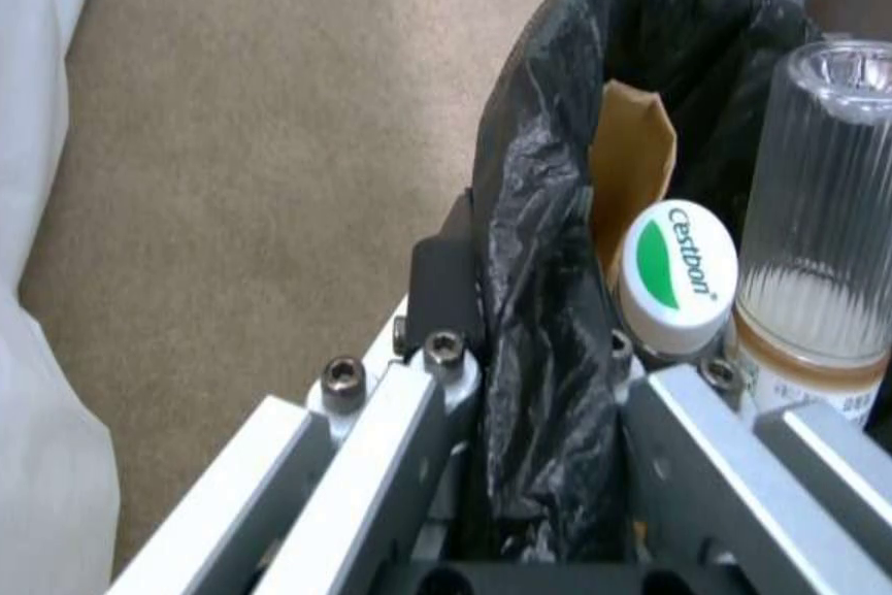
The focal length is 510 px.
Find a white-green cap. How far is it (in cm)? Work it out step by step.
Pixel: (676, 273)
Endpoints: (616, 279), (737, 279)
Size in the image = 737 - 616 = 121 px
Physical size ~ 2.9 cm
Depth = focal length * physical size / size in the image = 510 * 2.9 / 121 = 12.2 cm
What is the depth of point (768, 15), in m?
0.169
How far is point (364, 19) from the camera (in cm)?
83.7
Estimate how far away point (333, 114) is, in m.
0.691
